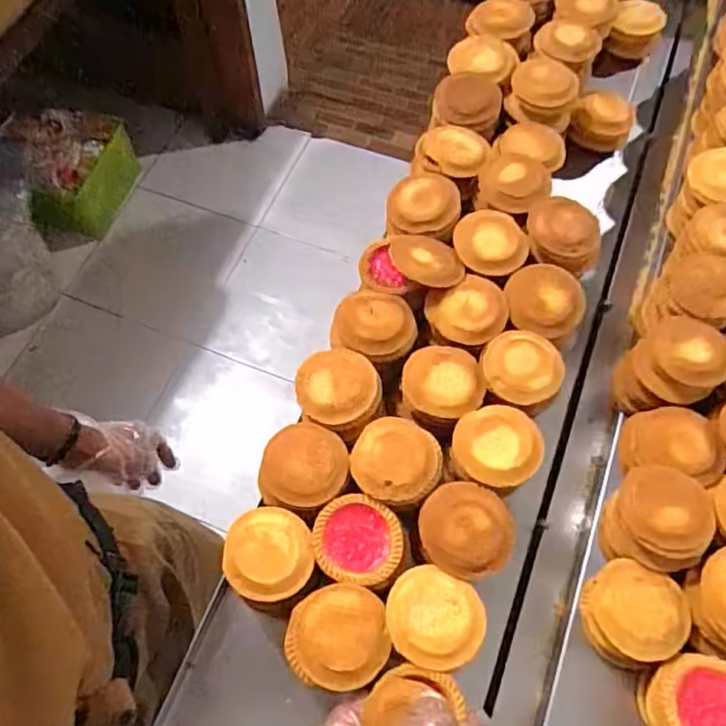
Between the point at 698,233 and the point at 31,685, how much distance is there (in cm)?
64.9

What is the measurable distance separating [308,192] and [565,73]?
3.475ft

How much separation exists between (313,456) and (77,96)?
5.274 ft

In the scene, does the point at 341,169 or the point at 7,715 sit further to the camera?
the point at 341,169

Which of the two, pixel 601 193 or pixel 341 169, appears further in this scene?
pixel 341 169

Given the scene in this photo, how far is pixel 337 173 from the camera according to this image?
167.9cm

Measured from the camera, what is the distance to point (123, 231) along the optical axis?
1641 mm

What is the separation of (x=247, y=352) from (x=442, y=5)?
145.8 cm

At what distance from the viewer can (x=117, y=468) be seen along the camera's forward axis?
632 mm

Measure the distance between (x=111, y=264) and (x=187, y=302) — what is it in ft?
0.773

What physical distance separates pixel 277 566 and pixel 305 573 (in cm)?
2.3

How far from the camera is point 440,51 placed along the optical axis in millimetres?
2238

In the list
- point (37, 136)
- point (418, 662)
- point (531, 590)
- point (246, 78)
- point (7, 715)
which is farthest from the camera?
point (246, 78)

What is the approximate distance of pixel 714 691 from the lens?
0.440 metres

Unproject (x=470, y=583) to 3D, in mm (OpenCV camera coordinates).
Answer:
(82, 169, 461)

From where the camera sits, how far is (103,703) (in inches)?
13.78

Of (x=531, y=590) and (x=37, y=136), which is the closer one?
(x=531, y=590)

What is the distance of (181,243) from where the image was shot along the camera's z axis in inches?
65.31

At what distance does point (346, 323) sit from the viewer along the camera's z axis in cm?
54.1

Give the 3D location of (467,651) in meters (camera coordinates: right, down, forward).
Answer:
(0.076, 0.212, 0.438)

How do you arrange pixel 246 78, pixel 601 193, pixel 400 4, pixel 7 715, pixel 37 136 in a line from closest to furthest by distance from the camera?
pixel 7 715 → pixel 601 193 → pixel 37 136 → pixel 246 78 → pixel 400 4

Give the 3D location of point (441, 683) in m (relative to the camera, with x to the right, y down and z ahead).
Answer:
(0.056, 0.230, 0.427)

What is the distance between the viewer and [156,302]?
158.4 cm
